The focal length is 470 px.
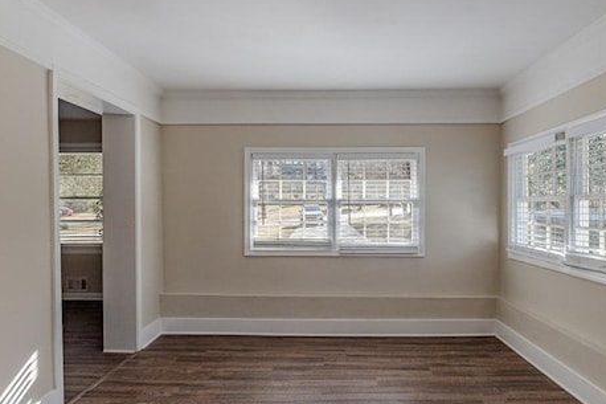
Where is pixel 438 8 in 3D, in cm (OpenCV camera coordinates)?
(84, -119, 288)

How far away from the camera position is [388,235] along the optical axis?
508cm

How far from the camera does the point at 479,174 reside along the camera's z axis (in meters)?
4.97

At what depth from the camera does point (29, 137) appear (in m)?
2.97

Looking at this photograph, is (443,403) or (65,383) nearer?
(443,403)

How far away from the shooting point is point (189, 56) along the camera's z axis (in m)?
3.95

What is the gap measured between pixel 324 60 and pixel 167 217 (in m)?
2.51

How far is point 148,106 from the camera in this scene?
486 centimetres

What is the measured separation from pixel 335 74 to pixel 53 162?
245cm

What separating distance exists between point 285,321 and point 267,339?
282 mm

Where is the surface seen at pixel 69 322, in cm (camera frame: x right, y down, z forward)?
(-279, 145, 576)

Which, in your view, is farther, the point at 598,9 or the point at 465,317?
the point at 465,317

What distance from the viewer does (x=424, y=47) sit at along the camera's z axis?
3.57 metres

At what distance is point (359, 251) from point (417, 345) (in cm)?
116

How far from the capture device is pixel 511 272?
461 cm

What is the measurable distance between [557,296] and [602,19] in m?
2.08

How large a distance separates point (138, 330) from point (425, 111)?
12.0 ft

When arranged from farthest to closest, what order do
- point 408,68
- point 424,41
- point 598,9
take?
point 408,68, point 424,41, point 598,9

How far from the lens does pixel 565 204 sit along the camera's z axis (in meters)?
3.59

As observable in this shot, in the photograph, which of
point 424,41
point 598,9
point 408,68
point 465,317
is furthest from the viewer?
point 465,317

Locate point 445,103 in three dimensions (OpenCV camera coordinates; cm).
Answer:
(153, -105, 497)

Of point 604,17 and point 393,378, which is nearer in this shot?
point 604,17

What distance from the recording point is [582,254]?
10.9 feet
